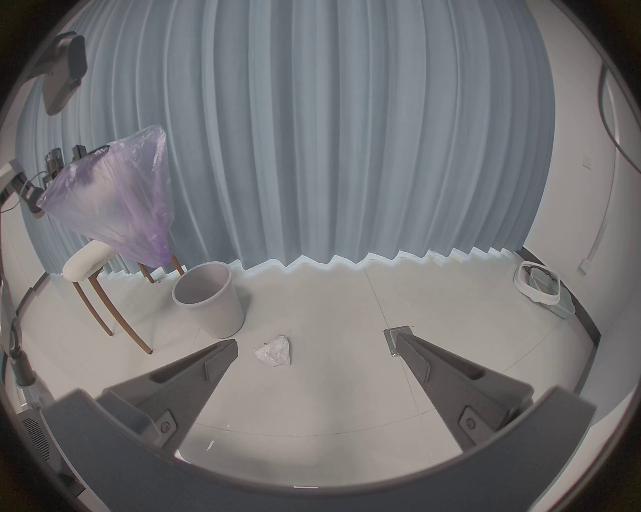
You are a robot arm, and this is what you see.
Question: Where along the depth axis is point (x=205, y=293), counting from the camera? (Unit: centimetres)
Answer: Approximately 64.3 cm.

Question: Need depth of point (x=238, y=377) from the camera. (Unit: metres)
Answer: 0.477 m or so.

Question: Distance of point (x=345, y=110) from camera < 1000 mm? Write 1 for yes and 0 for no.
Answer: 1

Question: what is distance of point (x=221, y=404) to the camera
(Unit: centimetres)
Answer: I'd estimate 39.4 cm.

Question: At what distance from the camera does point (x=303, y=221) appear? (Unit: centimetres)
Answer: About 85.2 cm.

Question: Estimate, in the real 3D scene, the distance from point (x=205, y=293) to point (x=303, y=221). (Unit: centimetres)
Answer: Somewhere around 56.7 cm.

